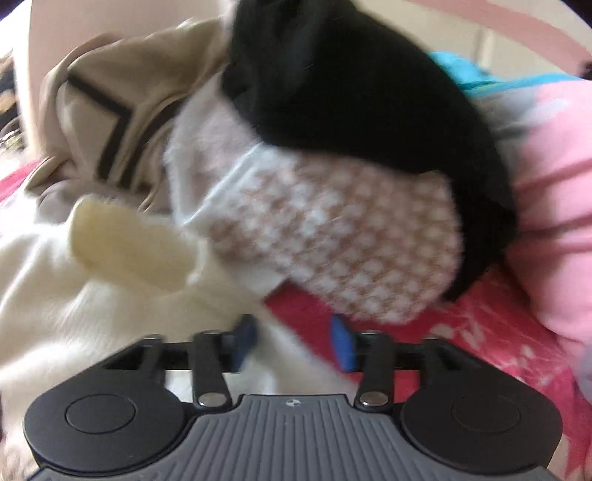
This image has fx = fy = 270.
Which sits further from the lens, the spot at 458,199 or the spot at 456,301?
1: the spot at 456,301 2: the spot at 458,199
1
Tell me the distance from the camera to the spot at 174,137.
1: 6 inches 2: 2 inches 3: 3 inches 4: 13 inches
1
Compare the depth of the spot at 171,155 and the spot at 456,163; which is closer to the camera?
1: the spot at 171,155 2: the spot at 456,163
2
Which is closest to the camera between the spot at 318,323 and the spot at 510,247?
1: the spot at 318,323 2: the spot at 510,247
1
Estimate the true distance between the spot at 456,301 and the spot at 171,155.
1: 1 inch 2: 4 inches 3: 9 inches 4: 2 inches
3
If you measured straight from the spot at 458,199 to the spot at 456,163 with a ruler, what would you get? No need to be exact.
1 inch
